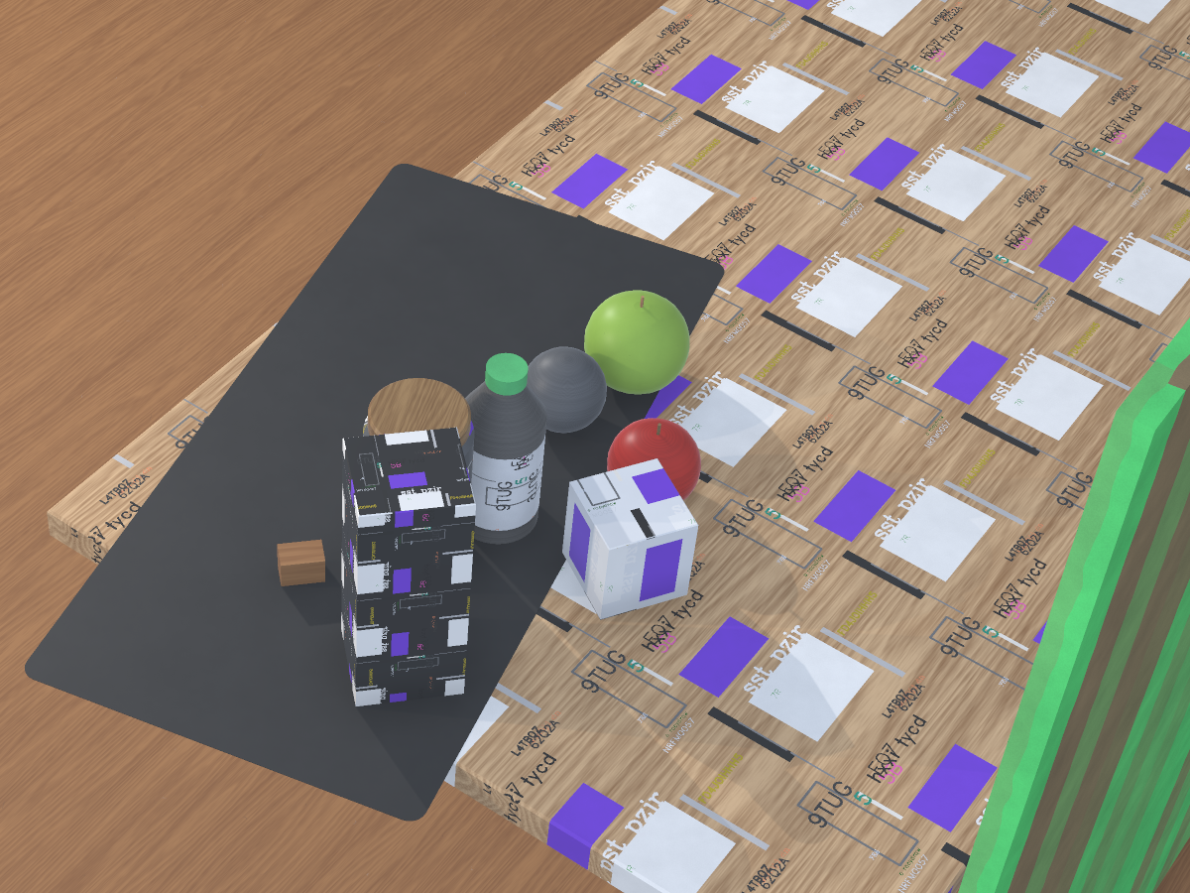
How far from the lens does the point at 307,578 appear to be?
5.810 ft

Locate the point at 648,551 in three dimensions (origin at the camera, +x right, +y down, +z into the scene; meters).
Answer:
(0.038, 0.075, 1.737)

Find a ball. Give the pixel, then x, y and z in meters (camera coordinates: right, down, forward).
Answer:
[567, 388], at (-0.021, -0.044, 1.855)

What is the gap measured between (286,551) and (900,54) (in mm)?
854

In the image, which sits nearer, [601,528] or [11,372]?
[601,528]

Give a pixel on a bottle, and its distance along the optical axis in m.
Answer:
(507, 450), 1.745 m

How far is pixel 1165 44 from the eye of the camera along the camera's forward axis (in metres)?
2.33

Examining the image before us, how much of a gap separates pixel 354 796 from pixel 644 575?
0.27m

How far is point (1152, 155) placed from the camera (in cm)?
220.8

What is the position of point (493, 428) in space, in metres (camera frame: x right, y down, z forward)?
(-0.073, -0.013, 1.737)

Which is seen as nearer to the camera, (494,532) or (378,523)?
(378,523)

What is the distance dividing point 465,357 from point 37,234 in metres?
1.12

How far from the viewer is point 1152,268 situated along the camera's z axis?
2.10 meters

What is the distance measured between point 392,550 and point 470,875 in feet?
2.67

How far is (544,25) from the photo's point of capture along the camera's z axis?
328.2 centimetres

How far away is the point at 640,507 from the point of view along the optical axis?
174.7 centimetres

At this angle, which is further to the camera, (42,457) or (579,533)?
(42,457)

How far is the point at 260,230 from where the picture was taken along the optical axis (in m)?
2.95

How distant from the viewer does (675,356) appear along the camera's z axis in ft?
6.23
